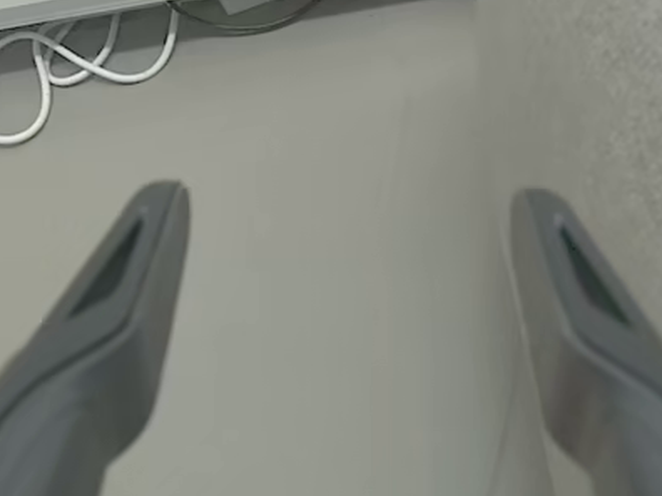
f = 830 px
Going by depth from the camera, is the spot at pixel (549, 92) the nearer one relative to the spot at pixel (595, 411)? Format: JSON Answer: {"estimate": false}
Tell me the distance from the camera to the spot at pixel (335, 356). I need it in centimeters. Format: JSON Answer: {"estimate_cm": 53.7}
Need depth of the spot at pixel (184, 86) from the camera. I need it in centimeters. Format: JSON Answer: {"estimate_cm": 73.6}
